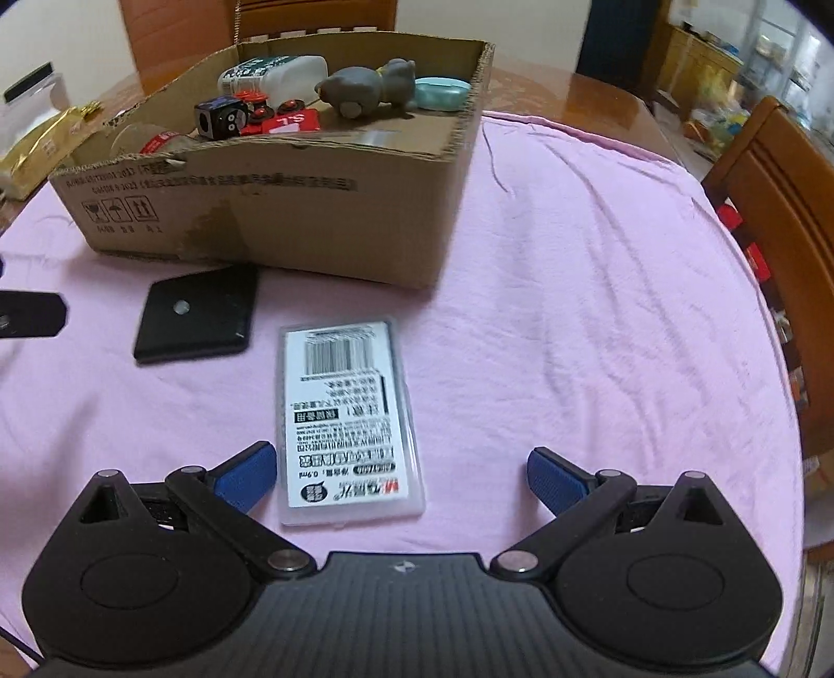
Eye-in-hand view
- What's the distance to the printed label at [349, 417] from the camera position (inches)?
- That's 6.0 in.
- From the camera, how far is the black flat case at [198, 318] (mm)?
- It's 170 mm away.
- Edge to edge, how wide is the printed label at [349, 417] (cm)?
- About 4.7 cm.
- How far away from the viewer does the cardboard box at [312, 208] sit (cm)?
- 14.9 cm, roughly.
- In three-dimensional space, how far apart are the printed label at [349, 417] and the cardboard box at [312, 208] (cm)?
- approx 8.7 cm
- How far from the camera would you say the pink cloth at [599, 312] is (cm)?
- Somewhere near 18.6 cm.
